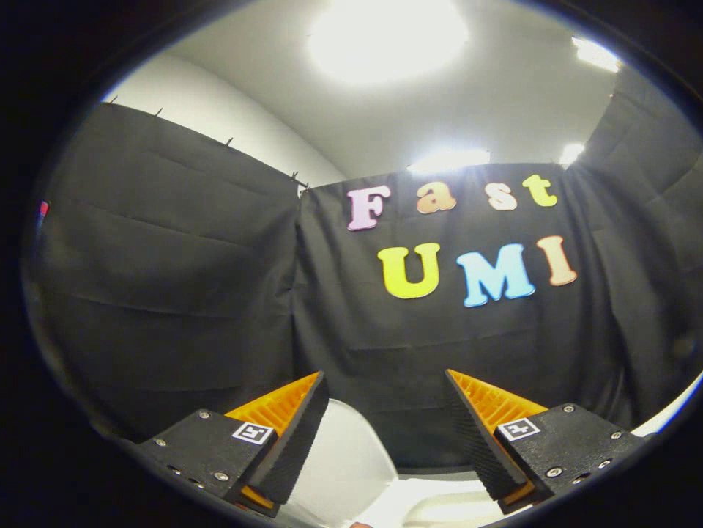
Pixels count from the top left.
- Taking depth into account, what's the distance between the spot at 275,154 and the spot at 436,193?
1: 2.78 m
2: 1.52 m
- 2
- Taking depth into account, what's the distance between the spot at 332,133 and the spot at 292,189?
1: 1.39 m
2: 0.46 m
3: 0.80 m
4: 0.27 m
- 1
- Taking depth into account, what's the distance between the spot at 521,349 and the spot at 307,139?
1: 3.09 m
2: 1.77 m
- 1
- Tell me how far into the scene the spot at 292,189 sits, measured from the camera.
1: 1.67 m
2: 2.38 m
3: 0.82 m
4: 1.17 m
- 1
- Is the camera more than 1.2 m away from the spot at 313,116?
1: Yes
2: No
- 1
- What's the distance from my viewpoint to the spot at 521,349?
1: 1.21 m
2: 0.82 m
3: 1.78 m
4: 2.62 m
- 2
